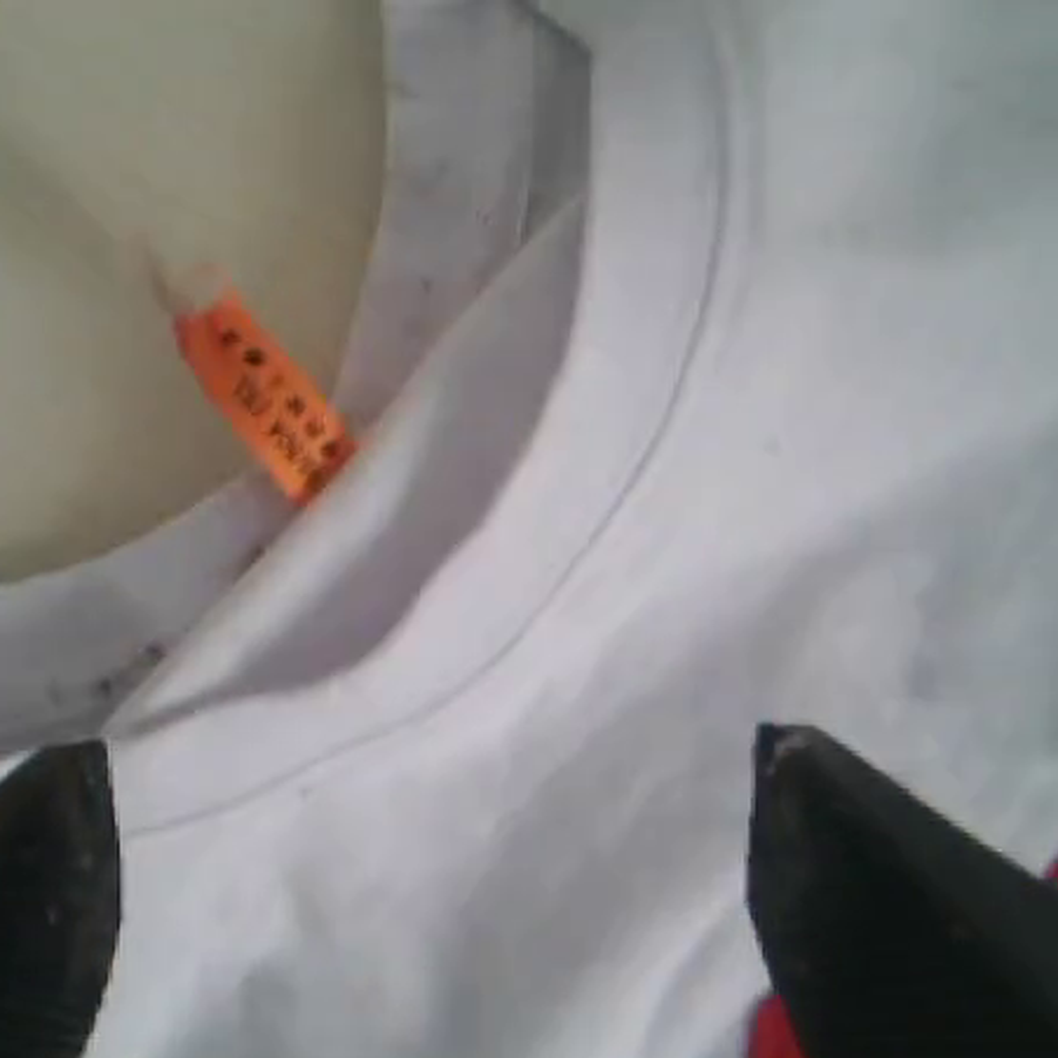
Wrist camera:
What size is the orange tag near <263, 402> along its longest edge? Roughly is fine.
3 cm
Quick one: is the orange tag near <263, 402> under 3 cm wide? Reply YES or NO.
YES
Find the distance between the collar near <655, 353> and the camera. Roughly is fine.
19 cm
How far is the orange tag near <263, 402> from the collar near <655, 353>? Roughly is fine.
6 cm
